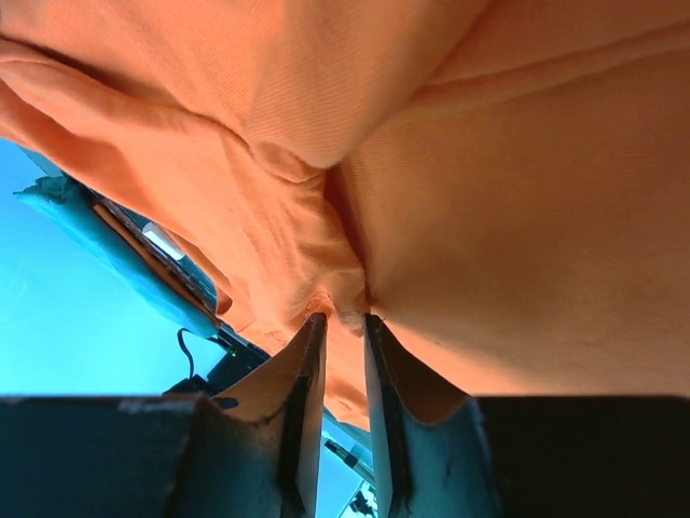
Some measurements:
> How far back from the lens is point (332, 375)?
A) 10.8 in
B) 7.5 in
A
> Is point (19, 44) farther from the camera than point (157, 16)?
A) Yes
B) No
A
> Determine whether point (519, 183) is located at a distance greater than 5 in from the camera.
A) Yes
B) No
B
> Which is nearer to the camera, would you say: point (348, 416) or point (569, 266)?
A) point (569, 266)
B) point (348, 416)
A
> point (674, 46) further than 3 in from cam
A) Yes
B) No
B
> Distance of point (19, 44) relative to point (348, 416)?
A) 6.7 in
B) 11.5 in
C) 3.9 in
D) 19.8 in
B
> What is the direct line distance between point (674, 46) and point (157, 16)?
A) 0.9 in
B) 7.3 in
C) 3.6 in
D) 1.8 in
C
